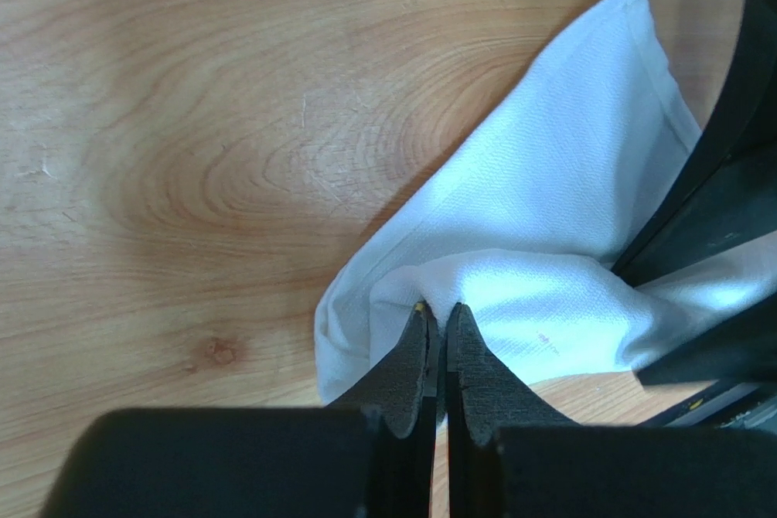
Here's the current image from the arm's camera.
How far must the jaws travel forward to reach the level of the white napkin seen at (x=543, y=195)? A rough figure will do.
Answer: 2 inches
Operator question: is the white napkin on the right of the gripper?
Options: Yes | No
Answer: Yes
